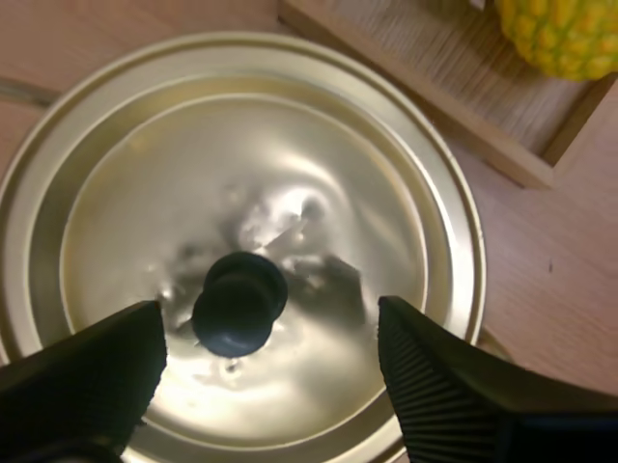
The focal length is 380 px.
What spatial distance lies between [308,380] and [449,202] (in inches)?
3.27

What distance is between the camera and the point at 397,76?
17.2 cm

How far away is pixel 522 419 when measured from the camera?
0.049m

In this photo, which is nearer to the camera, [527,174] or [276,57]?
[276,57]

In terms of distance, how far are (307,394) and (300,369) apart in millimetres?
11

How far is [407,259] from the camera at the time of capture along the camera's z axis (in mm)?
136

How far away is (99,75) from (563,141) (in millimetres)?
206

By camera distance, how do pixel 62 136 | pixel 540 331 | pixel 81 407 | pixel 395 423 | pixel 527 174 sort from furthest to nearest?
pixel 540 331 → pixel 527 174 → pixel 395 423 → pixel 62 136 → pixel 81 407

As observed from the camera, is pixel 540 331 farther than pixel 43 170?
Yes

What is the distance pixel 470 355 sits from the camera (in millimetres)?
76

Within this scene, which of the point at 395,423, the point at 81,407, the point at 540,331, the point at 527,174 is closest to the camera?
the point at 81,407

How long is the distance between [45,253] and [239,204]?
6.9cm

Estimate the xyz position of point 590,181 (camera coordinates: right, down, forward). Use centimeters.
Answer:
(15.5, -2.7, 20.9)

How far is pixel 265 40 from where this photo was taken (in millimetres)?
118

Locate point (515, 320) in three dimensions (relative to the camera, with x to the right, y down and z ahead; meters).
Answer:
(0.117, 0.053, 0.218)

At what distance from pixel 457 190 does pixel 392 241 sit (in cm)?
2.9

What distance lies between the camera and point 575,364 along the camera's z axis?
22.4 cm

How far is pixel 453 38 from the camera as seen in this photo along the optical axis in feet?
0.607

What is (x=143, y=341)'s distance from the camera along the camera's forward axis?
0.107m

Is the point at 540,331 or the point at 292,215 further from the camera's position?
the point at 540,331

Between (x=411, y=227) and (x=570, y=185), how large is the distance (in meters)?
0.133

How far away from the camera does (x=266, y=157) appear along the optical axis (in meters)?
0.127

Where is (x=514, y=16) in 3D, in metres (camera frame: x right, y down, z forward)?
(0.083, -0.089, 0.155)
